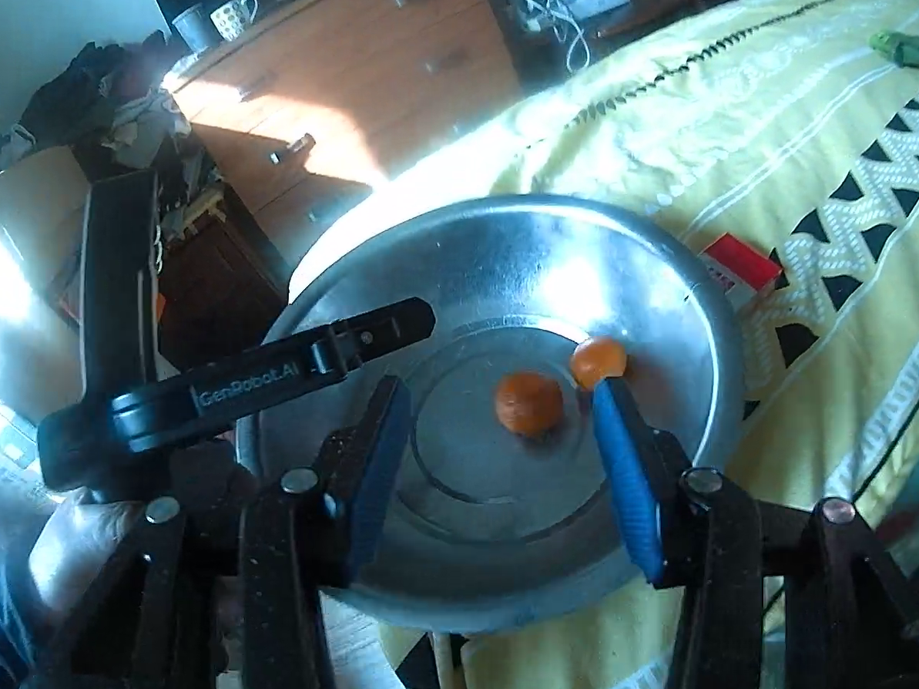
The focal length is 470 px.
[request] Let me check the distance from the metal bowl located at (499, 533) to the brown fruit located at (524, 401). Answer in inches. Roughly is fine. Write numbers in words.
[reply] Three inches.
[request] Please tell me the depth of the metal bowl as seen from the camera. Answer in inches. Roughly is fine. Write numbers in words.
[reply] Ten inches.
